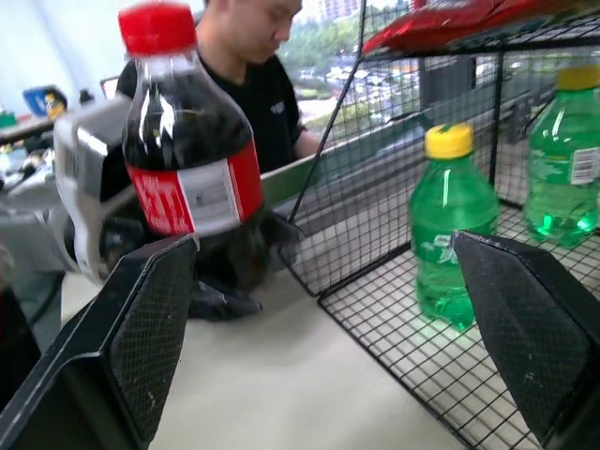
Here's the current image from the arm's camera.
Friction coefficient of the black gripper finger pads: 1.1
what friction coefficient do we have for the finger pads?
The finger pads' friction coefficient is 1.1.

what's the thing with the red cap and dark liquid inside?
It's a plastic bottle of cola with a red label.

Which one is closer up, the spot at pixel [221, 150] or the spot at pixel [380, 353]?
spot at pixel [221, 150]

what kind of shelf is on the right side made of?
black wire mesh

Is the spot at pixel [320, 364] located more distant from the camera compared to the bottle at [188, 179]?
Yes

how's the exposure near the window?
It's bright and somewhat washed out over by the window.

